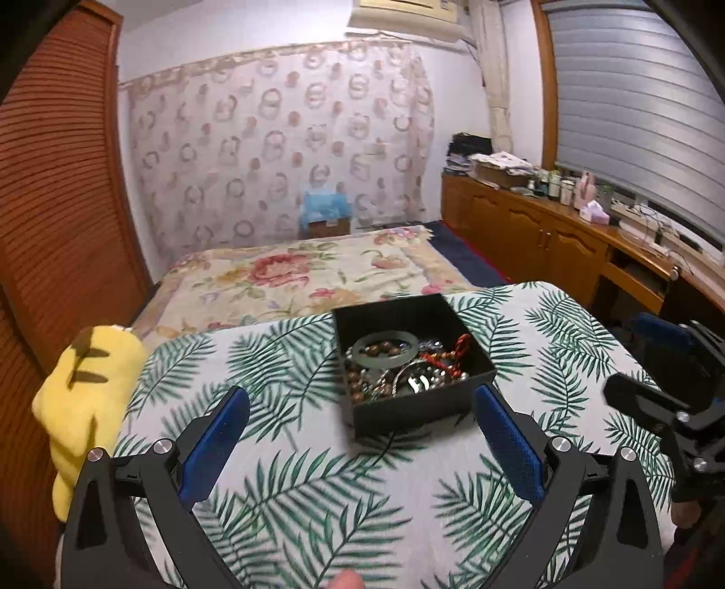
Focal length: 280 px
lens-to-spot at (447, 79) distance: 1.59 m
depth difference (the spot at (230, 298) farther than the spot at (532, 460)): 0.90 m
the spot at (407, 399) z distance from camera: 0.20 m
range to the spot at (326, 118): 1.64 m
estimated depth of the spot at (527, 216): 1.32 m
lens-to-spot at (464, 168) distance: 1.84 m
straight-line distance the spot at (447, 79) to the spot at (464, 168): 0.80 m
